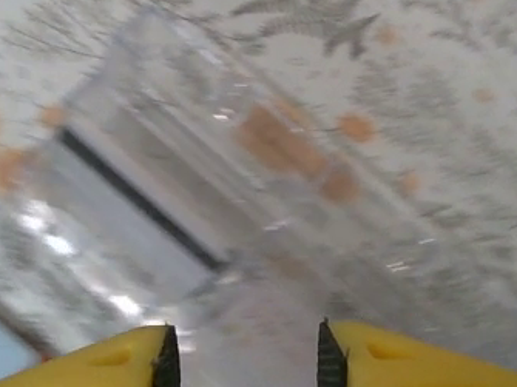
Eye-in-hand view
fingers to the tray near (193, 161) forward along the gripper's pointing direction:
154 millimetres
the tray near (193, 161) L/R of the gripper:
left
